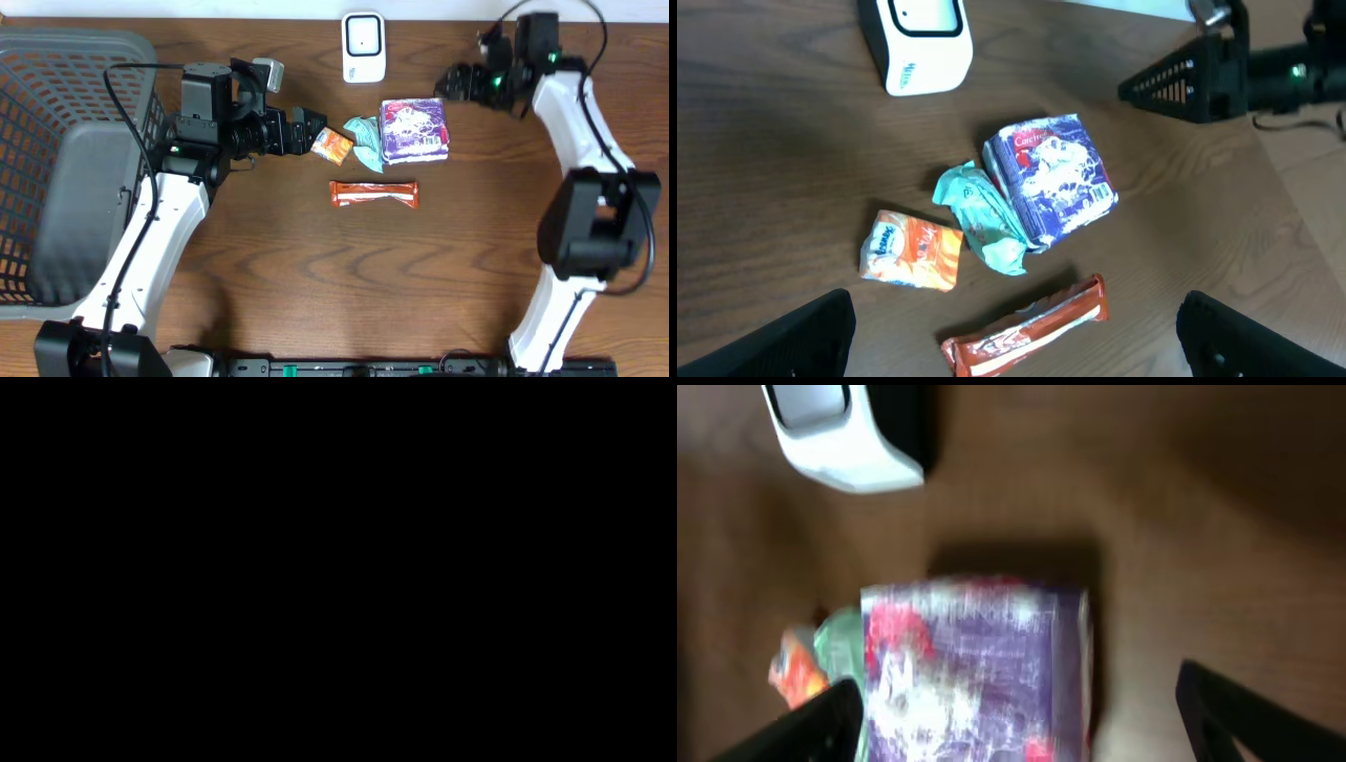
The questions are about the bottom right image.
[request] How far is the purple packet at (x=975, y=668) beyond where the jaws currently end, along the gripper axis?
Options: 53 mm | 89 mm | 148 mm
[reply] 53 mm
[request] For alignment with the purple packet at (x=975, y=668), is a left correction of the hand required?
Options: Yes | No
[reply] Yes
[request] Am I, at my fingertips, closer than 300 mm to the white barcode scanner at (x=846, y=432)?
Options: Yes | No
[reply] Yes
